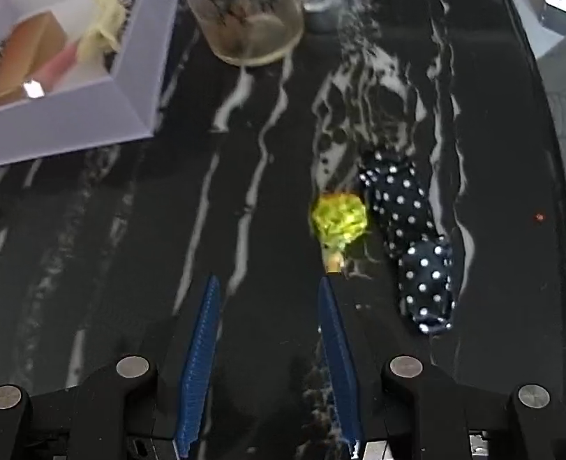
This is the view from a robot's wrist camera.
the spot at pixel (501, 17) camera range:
0.27m.
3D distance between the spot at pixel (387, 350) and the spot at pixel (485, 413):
0.03m.
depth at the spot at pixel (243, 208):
0.24m.
